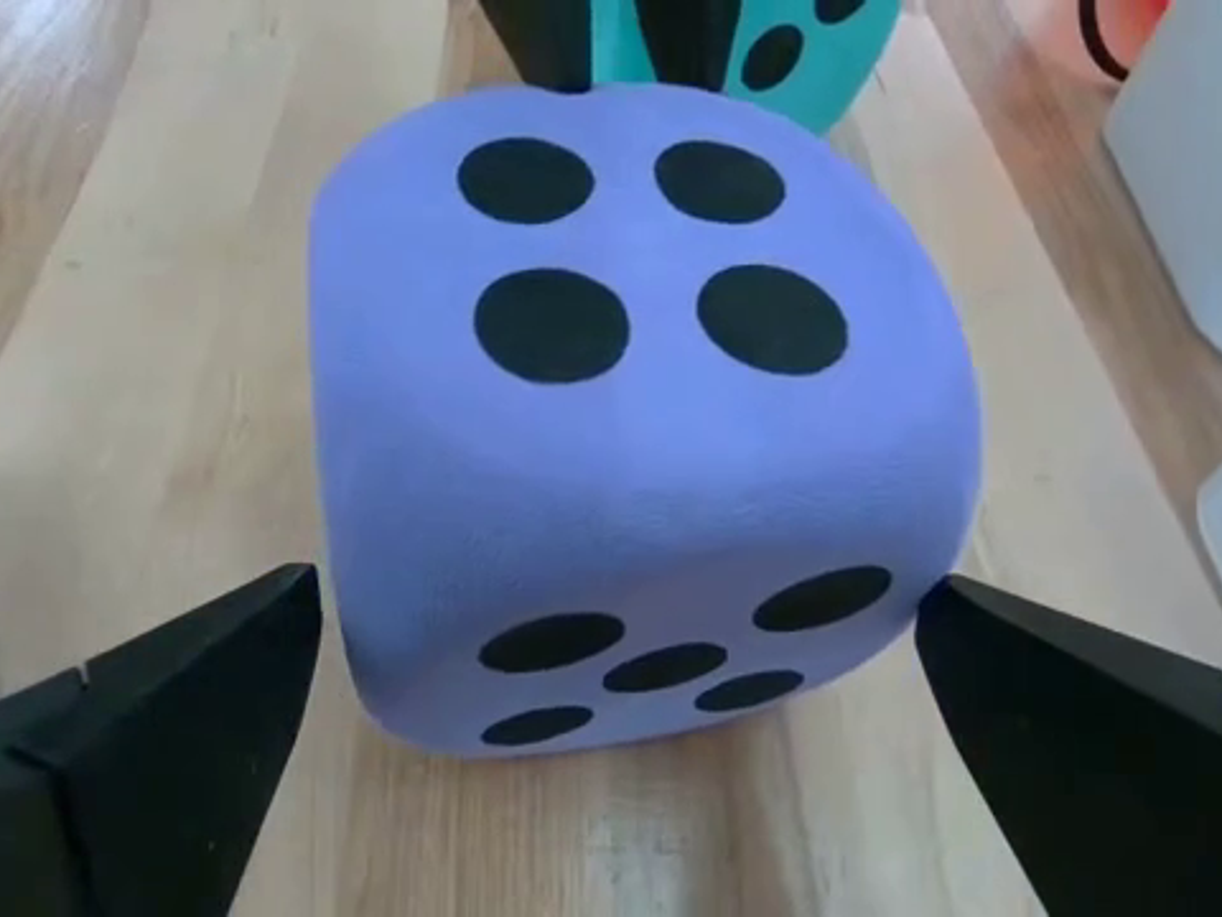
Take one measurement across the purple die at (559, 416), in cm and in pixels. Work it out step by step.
Real size ≈ 7.4 cm
Edge pixels: (320, 435), (974, 385)
Apparent size = sqrt((974 - 320)^2 + (435 - 385)^2) = 656 px
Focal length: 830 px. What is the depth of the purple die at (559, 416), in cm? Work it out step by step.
Depth = focal length * real size / apparent size = 830 * 7.4 / 656 = 9.4 cm
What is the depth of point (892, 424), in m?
0.09
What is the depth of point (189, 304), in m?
0.19
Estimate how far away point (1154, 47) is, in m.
0.25
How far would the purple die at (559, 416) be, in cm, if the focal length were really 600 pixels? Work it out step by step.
Depth = focal length * real size / apparent size = 600 * 7.4 / 656 = 6.8 cm
